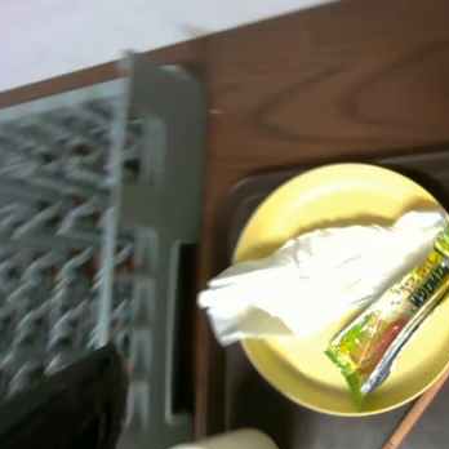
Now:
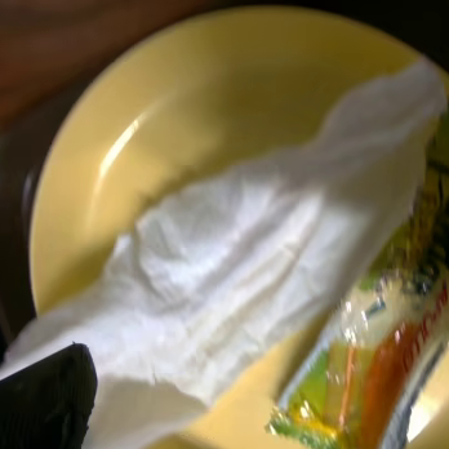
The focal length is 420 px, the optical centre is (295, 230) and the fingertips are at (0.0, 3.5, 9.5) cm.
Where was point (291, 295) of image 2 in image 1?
[359, 290]
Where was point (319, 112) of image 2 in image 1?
[396, 215]
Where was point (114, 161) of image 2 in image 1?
[294, 208]
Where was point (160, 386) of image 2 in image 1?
[275, 318]
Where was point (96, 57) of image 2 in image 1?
[299, 159]
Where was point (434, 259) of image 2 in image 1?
[425, 290]
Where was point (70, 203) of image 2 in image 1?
[265, 220]
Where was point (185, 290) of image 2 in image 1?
[313, 271]
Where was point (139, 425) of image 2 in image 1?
[260, 331]
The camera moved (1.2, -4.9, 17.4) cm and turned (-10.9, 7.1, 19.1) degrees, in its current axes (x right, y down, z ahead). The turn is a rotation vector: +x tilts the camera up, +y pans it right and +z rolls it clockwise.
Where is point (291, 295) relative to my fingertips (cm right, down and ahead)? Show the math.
Same point in image 1: (359, 290)
Lens distortion: small
Without the rotation = (359, 290) rotated by (10.9, -7.1, -19.1) degrees = (310, 196)
Disparity in y = 196 − 295 = -99 px
Pixels from centre = 196 − 230 = -34 px
Depth = (focal length × move down − pixels from centre × move ahead) ÷ disparity = (420 × (-4.9) − (-34) × 17.4) ÷ (-99) = (-2058 − (-591.6)) ÷ (-99) = -1466.4 ÷ (-99) = 14.8 cm
Right of the camera = (x − centre x) × depth ÷ focal length = (291 − 295) × 14.8 ÷ 420 = -0.1 cm
Down from the camera = (y − centre y) × depth ÷ focal length = (295 − 230) × 14.8 ÷ 420 = 2.3 cm
From the fingertips = (right, down, depth) − fingertips = (-0.1, 2.3, 14.8) − (0.0, 3.5, 9.5) = (-0.1, -1.2, 5.3) cm
Between the fingers? no
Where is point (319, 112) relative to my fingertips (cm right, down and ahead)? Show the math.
Same point in image 1: (396, 215)
Lens distortion: small
Without the rotation = (396, 215) rotated by (10.9, -7.1, -19.1) degrees = (322, 112)
Disparity in x = 322 − 319 = 3 px, too small to triangulate
Estimated depth ≈ 14.0 cm
Right of the camera = (x − centre x) × depth ÷ focal length = (319 − 295) × 14.0 ÷ 420 = 0.8 cm
Down from the camera = (y − centre y) × depth ÷ focal length = (112 − 230) × 14.0 ÷ 420 = -3.9 cm
From the fingertips = (right, down, depth) − fingertips = (0.8, -3.9, 14.0) − (0.0, 3.5, 9.5) = (0.8, -7.4, 4.5) cm
Between the fingers? no
